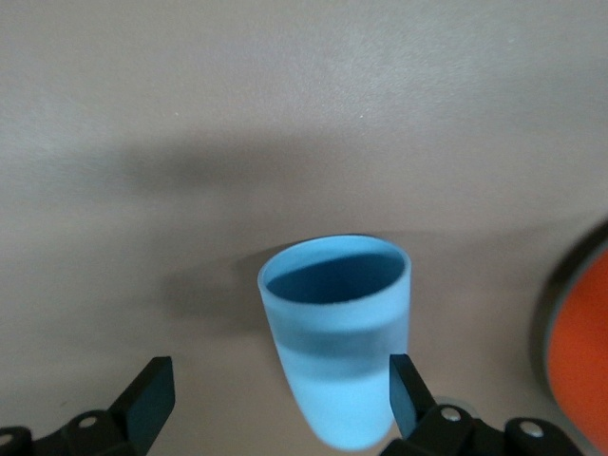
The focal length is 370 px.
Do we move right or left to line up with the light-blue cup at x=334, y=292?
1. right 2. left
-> 1.
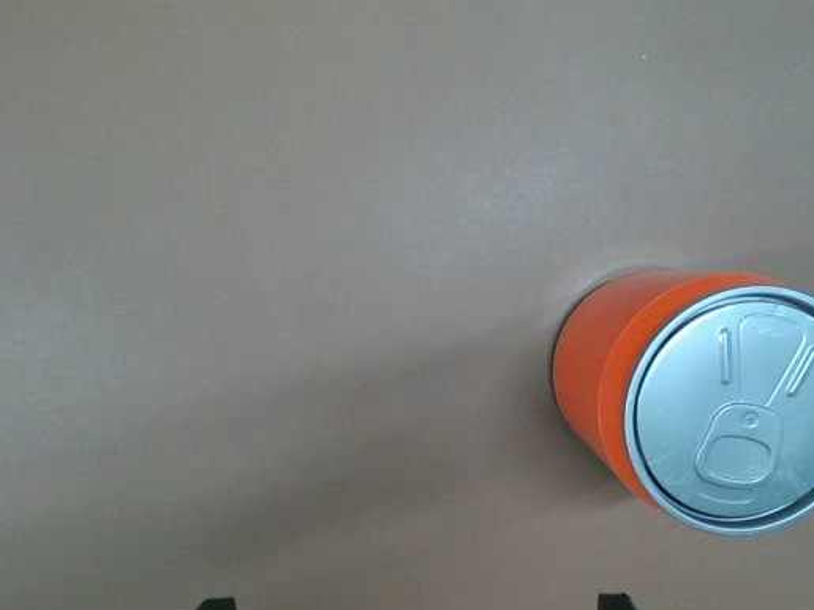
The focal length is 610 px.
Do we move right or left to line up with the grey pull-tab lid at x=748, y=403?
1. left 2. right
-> 2.
